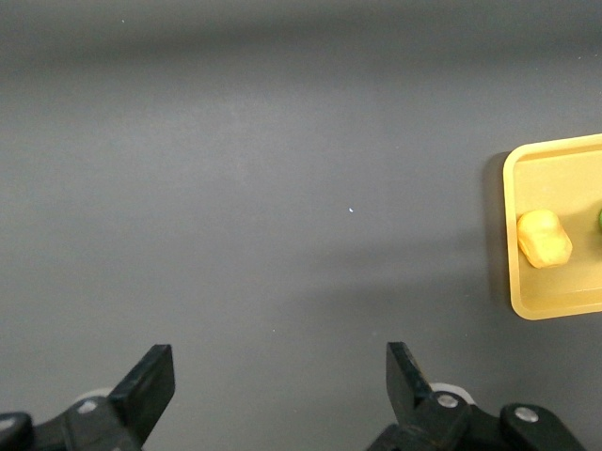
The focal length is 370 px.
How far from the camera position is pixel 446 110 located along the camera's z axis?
535 millimetres

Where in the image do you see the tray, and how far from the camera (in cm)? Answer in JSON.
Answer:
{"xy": [555, 301], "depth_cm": 56.5}

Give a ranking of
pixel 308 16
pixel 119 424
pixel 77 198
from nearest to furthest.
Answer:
pixel 119 424, pixel 308 16, pixel 77 198

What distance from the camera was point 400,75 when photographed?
0.528 m

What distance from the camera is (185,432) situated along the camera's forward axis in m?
0.612

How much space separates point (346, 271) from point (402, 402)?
447 mm

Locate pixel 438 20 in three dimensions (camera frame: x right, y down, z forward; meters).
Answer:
(0.193, -0.300, 0.517)

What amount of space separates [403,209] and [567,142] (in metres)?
0.244

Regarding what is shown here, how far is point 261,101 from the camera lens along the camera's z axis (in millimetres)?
534

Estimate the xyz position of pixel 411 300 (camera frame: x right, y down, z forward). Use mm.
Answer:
(171, 112, 577)

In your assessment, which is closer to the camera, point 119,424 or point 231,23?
point 119,424

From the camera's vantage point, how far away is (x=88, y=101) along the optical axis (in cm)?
53.5

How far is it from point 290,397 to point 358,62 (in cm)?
53.8

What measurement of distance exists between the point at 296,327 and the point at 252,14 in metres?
0.474

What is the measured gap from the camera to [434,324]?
0.583 m

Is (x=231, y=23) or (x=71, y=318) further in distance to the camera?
(x=71, y=318)

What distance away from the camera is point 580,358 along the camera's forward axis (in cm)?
59.1

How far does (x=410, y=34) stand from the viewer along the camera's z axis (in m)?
0.520
